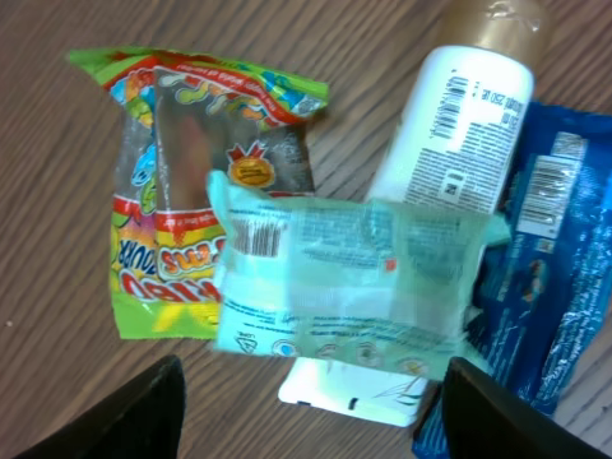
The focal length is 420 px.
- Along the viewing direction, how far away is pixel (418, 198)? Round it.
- 0.18 m
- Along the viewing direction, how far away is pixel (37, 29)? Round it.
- 0.26 m
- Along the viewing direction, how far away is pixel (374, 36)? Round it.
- 0.22 m
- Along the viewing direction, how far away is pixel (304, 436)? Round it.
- 0.24 m
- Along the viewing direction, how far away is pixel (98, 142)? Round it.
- 0.26 m
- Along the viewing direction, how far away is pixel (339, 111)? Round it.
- 0.23 m
